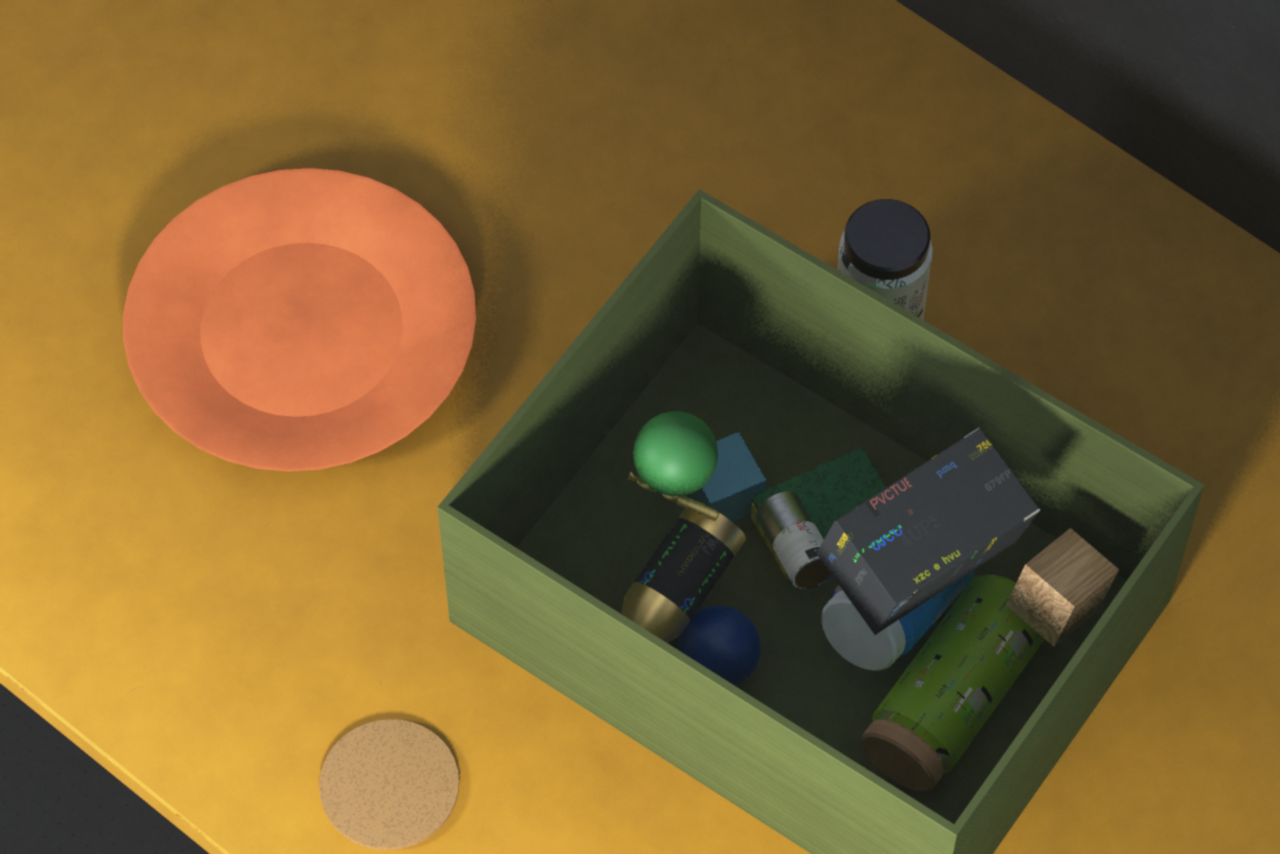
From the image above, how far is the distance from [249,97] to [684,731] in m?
0.642

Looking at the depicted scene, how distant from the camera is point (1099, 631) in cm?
226.6

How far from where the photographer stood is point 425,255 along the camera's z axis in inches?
101.79

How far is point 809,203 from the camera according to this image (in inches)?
103.34

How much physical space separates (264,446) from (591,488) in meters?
0.233

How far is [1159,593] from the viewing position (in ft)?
7.880

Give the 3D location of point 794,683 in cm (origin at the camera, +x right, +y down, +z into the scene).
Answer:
(10.6, 17.6, 243.2)

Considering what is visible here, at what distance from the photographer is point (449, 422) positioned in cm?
253.5

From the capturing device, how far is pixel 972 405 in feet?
7.923

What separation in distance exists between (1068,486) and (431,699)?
18.04 inches

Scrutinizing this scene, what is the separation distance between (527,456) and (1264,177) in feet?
1.902

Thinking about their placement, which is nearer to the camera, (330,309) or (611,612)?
(611,612)

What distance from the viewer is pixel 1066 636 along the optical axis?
2.380 metres

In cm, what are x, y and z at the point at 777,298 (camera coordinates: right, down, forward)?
(9.6, -8.9, 246.9)

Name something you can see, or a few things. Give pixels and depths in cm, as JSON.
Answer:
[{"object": "plate", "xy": [299, 319], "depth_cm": 257.1}, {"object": "ball", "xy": [675, 453], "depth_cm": 234.8}]

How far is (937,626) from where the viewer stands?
241.1 cm

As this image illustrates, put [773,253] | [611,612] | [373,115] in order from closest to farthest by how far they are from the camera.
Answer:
[611,612], [773,253], [373,115]
